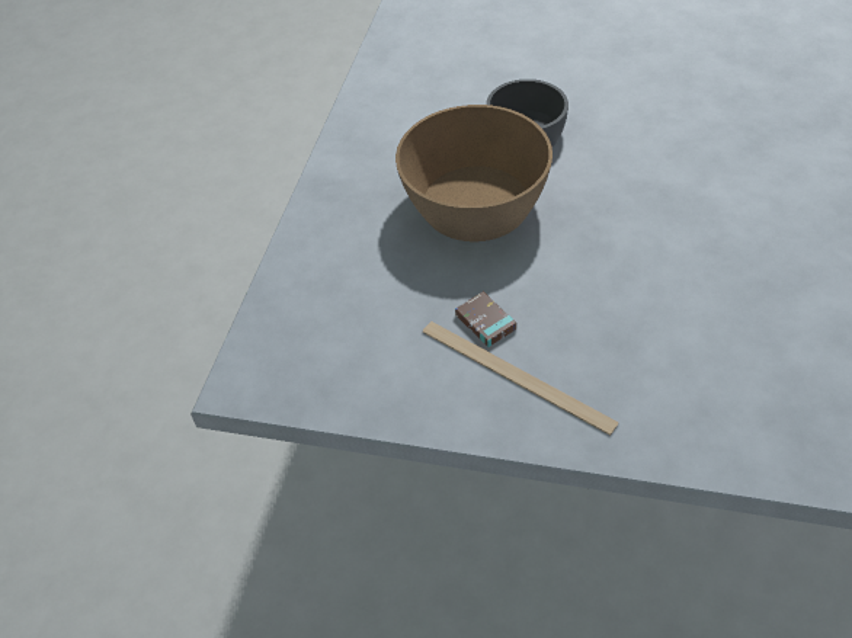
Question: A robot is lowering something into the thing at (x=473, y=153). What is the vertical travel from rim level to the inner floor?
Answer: 7.8 cm

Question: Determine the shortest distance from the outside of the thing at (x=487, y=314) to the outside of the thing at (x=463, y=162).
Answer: 7.9 cm

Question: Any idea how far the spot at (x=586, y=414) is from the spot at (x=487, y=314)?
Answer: 16.6 cm

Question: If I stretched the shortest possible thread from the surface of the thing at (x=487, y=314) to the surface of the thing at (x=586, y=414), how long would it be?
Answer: 0.6 cm

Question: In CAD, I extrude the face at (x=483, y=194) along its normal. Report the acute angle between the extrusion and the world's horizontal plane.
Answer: 90°

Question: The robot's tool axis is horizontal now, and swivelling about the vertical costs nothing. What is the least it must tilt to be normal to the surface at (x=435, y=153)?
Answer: 21°

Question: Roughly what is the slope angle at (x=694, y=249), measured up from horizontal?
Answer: 0°

